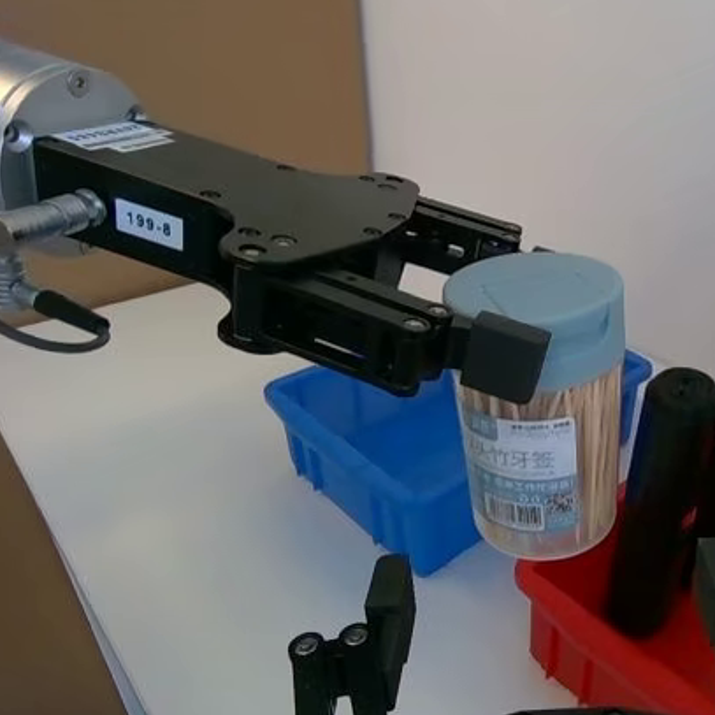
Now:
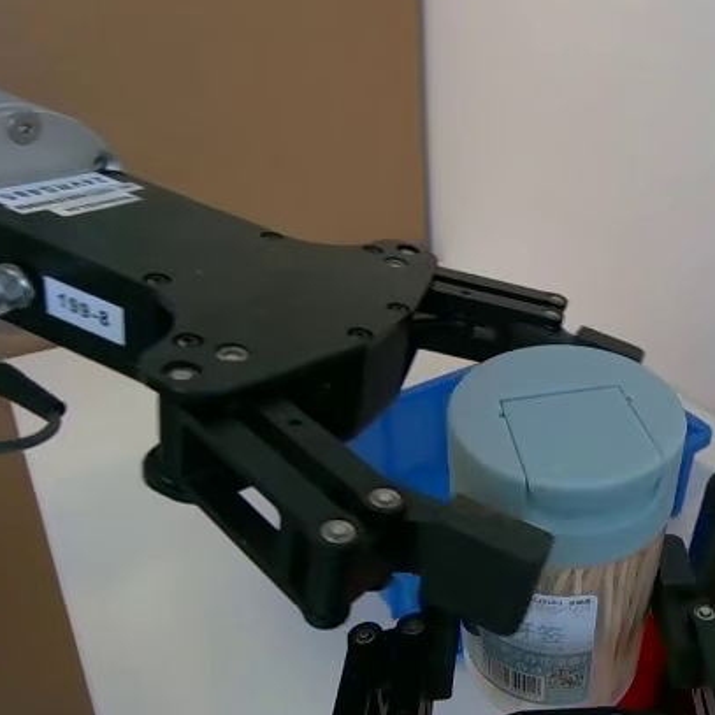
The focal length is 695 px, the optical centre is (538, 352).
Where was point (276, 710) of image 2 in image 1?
[275, 624]
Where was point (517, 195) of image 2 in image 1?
[461, 164]
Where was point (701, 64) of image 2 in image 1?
[628, 33]
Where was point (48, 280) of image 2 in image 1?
[118, 201]
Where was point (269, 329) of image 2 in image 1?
[307, 226]
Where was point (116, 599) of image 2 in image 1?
[111, 545]
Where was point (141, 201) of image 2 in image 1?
[175, 142]
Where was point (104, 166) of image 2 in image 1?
[134, 117]
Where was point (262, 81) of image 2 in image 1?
[206, 58]
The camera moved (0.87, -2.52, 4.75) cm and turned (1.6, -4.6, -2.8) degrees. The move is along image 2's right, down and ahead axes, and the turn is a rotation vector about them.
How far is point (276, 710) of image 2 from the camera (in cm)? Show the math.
Match in image 1: (275, 624)
Lens distortion: small
Without the rotation = (275, 624) rotated by (-1.6, 4.6, 2.8) degrees = (321, 627)
Shift in y = 627 - 710 = -83 px
Pixels from centre = 627 - 352 = 275 px
Depth = (focal length · move down - pixels from centre · move ahead) / shift = (695 · (-2.52) - 275 · 4.75) / (-83) = (-1751.4 - 1306.25) / (-83) = -3057.65 / (-83) = 36.8 cm
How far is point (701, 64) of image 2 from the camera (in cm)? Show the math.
Match in image 1: (628, 33)
Lens distortion: small
Without the rotation = (628, 33) rotated by (-1.6, 4.6, 2.8) degrees = (699, 58)
Shift in y = 58 - 64 = -6 px, too small to triangulate
Estimated depth ≈ 53.5 cm
